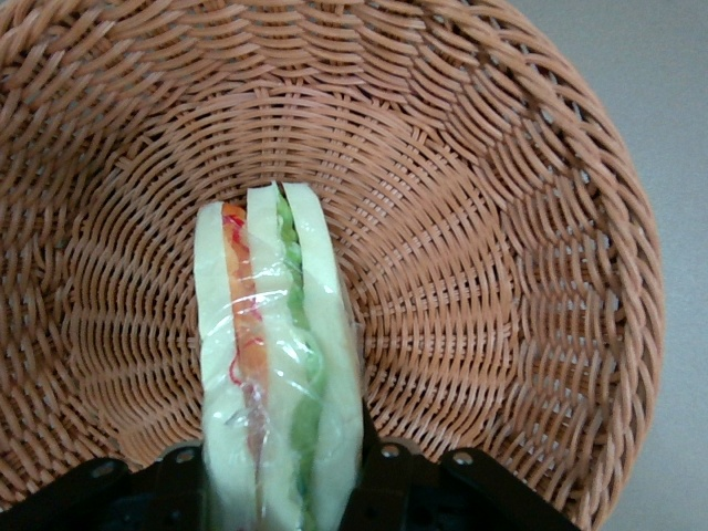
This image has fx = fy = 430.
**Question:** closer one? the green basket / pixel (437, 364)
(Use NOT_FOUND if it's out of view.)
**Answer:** NOT_FOUND

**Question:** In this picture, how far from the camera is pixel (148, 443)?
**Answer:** Around 21.1 cm

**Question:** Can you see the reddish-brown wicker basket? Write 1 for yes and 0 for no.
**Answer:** 1

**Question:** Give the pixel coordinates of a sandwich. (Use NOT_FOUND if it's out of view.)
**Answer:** (277, 354)

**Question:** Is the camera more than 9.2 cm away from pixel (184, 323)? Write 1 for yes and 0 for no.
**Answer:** 1

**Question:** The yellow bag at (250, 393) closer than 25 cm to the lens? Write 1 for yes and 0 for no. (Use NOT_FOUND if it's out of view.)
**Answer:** NOT_FOUND

